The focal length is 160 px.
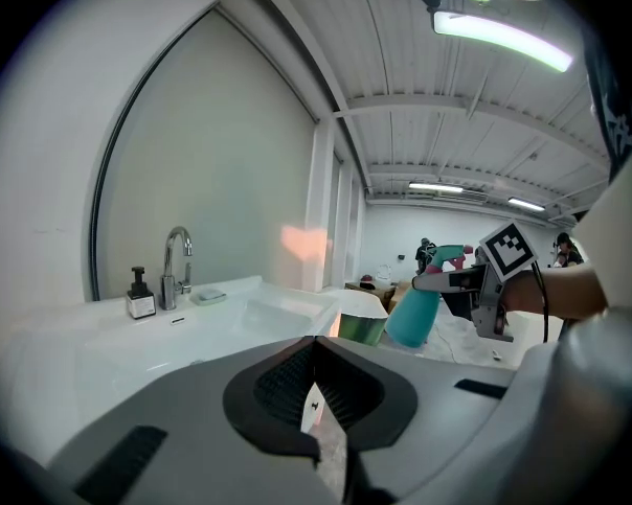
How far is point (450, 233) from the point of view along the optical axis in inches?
151.77

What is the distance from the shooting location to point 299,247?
1590 mm

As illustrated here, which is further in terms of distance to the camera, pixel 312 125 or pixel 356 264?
pixel 356 264

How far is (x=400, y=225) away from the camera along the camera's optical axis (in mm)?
4419

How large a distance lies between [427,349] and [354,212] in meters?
2.972

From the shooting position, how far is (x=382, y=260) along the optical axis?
456.3cm

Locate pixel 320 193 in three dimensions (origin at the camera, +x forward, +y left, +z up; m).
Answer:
(1.671, -0.053, 0.644)

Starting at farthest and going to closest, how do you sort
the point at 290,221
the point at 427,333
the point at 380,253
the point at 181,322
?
the point at 380,253
the point at 290,221
the point at 181,322
the point at 427,333

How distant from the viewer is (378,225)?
4.642 m

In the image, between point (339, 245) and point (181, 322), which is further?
point (339, 245)

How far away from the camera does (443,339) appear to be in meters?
1.651

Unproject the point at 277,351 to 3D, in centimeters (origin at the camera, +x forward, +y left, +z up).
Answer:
(8.1, 2.2, -5.8)

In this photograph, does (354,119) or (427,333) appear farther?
(354,119)

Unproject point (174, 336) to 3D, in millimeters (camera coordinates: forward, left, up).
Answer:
(333, 416, -245)

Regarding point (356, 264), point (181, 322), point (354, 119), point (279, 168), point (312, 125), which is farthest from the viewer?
point (356, 264)

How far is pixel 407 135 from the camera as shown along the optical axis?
211.9cm

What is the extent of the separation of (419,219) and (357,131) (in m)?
3.294

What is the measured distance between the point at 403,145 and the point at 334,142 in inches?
54.51

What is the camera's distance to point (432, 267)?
23.3 centimetres

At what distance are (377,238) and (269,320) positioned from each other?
15.159 ft

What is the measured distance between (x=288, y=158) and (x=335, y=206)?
1.516 metres

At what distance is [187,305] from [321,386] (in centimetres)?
55.1

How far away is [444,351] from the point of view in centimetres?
137.9
